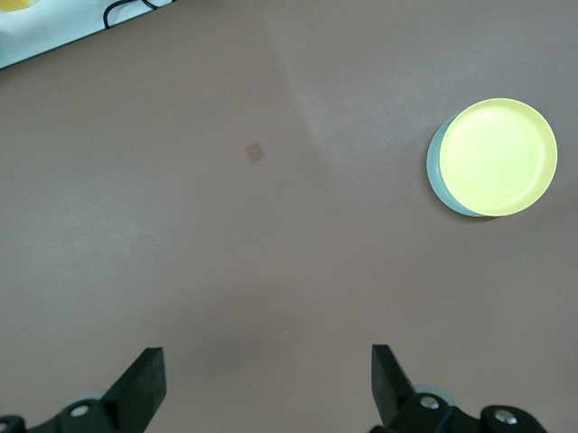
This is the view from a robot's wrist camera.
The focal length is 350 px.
3D dist the yellow plate at (499, 156) to pixel (17, 73) - 0.825 m
distance camera to pixel (502, 83) - 0.574 m
direct distance pixel (107, 318)–pixel (502, 83) - 0.793 m
dist pixel (291, 419) to pixel (269, 198) - 0.398 m
the yellow plate at (499, 156) depth from viewpoint - 0.563 m
